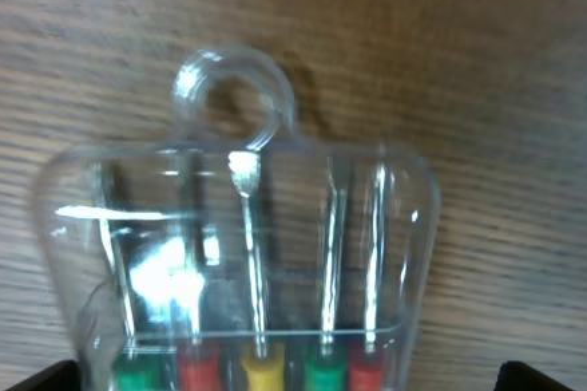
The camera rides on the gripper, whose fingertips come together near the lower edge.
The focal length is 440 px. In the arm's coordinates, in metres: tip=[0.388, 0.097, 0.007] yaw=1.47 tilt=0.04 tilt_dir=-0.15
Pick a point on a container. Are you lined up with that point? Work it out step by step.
Container: at (238, 248)
Spot straight below the gripper: (291, 328)
Gap right in the picture ≈ -0.012 m
Gap up in the picture ≈ 0.024 m
Picture right, in the arm's axes = (cos(yaw), sin(yaw)) = (cos(1.47), sin(1.47)) = (0.101, 0.995)
Picture up, in the arm's axes = (-sin(yaw), cos(yaw)) = (-0.995, 0.101)
Move = gap right × picture right + gap up × picture up = -0.012 × (0.101, 0.995) + 0.024 × (-0.995, 0.101) = (-0.025, -0.010) m
New position = tip + move = (0.388, 0.097) + (-0.025, -0.010) = (0.363, 0.087) m
Distance to move = √((-0.025)² + (-0.010)²) = 0.027 m
Lined up (within 0.02 m)? 0.027 ≥ 0.02, so no
